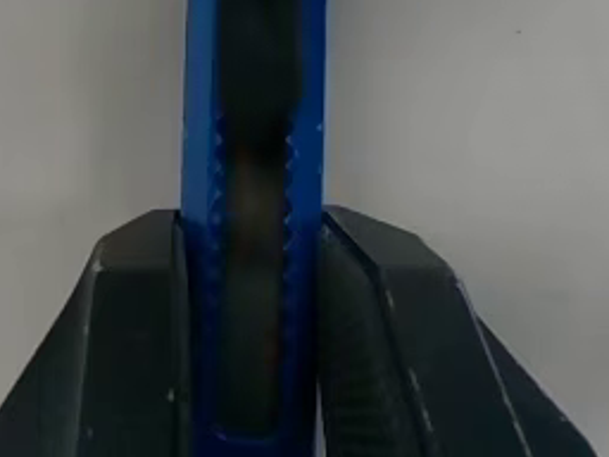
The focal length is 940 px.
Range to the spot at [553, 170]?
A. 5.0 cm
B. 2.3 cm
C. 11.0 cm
C
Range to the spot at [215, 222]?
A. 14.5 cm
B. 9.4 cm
B
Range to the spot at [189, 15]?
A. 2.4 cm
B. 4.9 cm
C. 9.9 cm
C
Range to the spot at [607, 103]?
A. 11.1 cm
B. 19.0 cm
A
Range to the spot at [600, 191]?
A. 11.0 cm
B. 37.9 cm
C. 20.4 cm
A
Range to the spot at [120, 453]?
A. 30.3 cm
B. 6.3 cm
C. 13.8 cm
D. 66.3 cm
B
